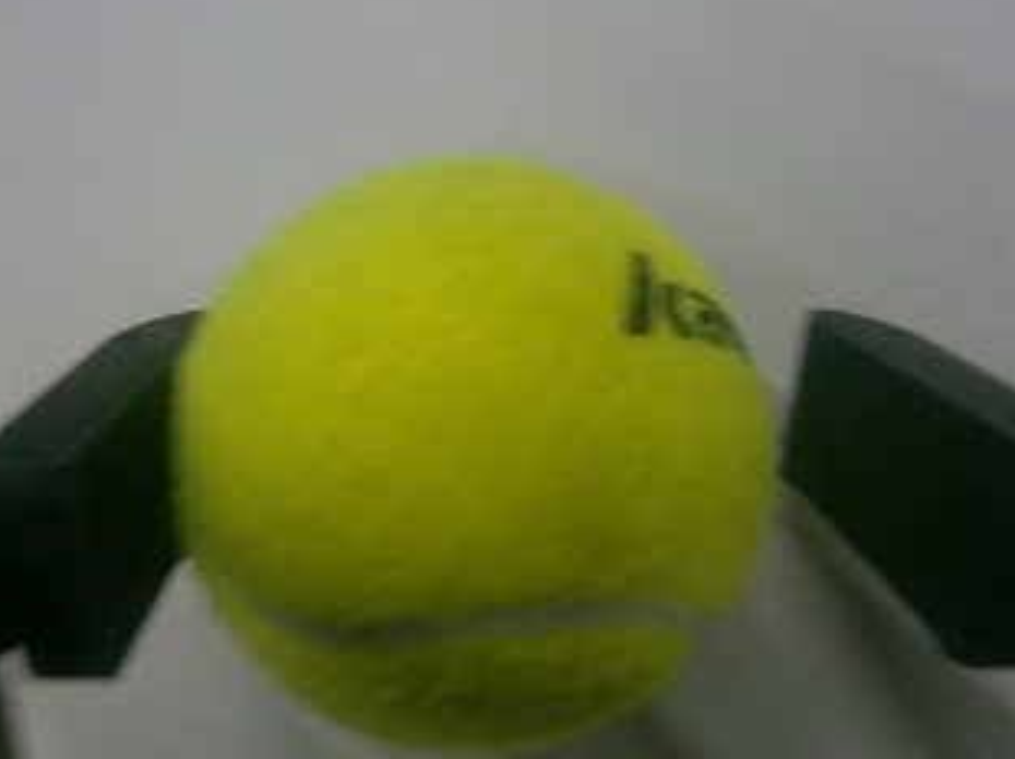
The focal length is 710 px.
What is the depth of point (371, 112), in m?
0.152
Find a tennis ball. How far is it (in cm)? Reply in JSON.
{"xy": [476, 449], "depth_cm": 4.9}
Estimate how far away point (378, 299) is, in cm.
5.3
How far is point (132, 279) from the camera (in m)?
0.150
